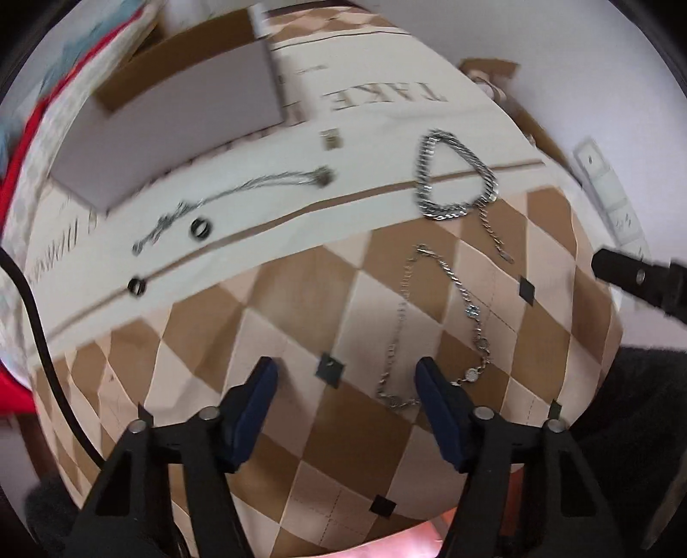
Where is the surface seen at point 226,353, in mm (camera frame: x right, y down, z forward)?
(-61, 32, 123)

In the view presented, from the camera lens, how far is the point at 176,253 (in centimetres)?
13.4

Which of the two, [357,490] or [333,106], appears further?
[333,106]

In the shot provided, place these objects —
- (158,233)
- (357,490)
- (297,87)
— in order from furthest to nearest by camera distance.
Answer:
(297,87), (158,233), (357,490)

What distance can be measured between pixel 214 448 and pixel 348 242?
0.111m

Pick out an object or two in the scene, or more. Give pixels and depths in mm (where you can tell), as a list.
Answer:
- thin chain (434, 326)
- cardboard box (171, 112): 104 mm
- chunky chain bracelet (451, 176)
- checked tablecloth (266, 326): 126 mm

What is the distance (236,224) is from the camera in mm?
138

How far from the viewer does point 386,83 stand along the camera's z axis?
0.164 metres

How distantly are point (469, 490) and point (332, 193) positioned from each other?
0.146 meters

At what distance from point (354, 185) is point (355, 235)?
0.103ft

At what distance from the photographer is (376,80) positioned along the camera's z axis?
16.5 cm

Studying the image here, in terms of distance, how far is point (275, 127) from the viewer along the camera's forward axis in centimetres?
15.3

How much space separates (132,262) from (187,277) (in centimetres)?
5.4

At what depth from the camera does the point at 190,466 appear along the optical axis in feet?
0.163

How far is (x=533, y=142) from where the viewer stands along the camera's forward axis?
1.576 feet

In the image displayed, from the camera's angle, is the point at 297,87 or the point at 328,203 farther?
the point at 297,87

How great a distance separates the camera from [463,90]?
0.550 feet

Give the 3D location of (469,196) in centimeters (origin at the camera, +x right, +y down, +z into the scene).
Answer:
(7.6, -5.8, 14.3)
